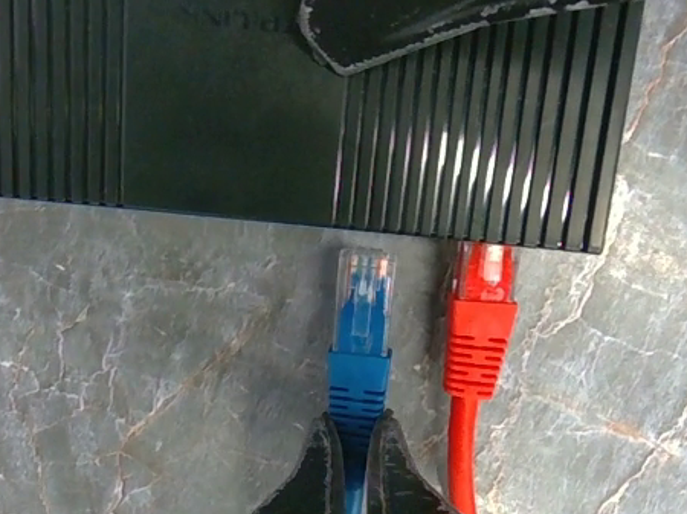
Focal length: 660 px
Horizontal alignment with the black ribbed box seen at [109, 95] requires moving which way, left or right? Left
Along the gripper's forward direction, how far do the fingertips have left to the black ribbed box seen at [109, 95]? ~3 cm
